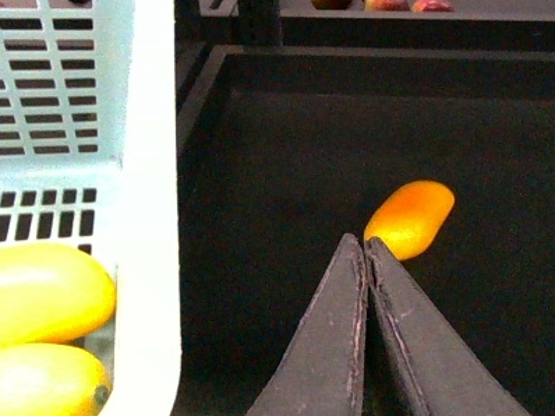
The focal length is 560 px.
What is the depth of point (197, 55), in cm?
85.4
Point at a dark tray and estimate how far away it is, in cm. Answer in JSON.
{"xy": [538, 210], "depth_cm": 64.1}
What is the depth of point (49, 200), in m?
0.382
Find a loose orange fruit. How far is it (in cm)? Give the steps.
Location: (412, 218)
Edge pixels: (385, 200), (438, 232)
Size in pixels = √((438 − 385)² + (232 − 200)²) = 62 px
Real size ≈ 6.8 cm
Depth = focal length × real size ÷ size in pixels = 560 × 6.8 ÷ 62 = 61.4 cm
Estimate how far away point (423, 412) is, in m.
0.063
